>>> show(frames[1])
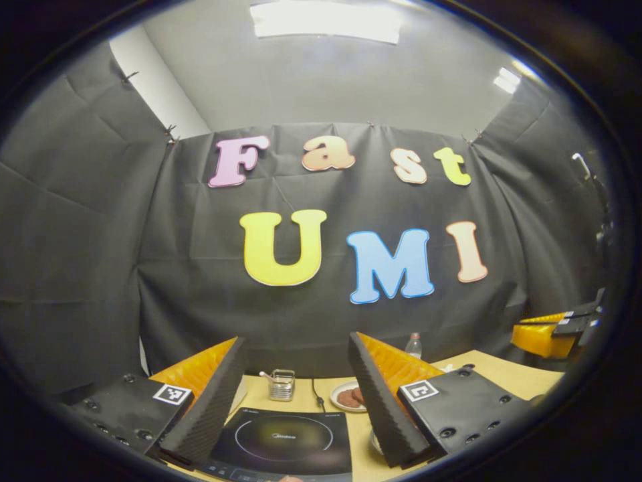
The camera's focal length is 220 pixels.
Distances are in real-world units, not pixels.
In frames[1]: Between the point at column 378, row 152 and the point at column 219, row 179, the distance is 83.7 cm.
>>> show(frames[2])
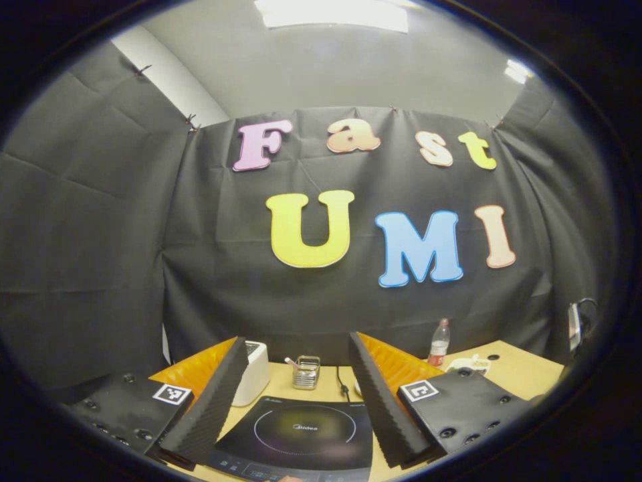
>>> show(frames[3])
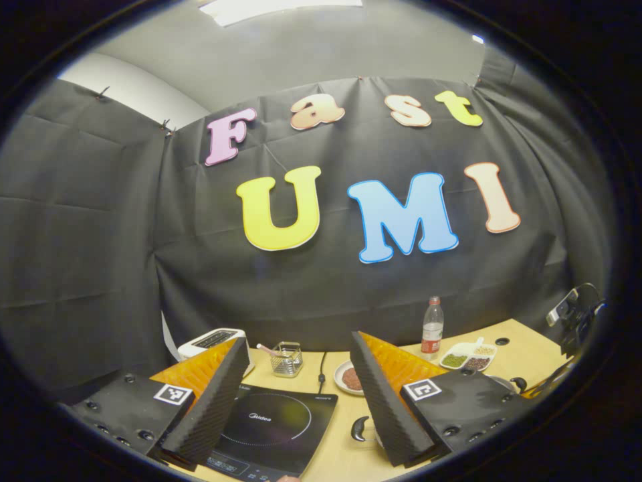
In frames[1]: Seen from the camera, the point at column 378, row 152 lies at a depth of 103.1 cm.
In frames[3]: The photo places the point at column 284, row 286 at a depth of 77.2 cm.
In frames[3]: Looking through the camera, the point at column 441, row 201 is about 70.0 cm away.
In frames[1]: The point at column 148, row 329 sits 65.4 cm from the camera.
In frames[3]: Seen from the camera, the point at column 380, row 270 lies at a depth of 72.1 cm.
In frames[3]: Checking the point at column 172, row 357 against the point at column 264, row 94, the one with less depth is the point at column 172, row 357.
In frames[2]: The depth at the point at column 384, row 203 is 85.5 cm.
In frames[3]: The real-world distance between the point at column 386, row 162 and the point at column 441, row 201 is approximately 27.0 cm.
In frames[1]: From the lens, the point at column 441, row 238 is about 90.0 cm away.
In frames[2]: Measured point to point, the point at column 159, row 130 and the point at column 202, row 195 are 54.9 cm apart.
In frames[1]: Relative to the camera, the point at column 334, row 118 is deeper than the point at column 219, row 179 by 134.3 cm.
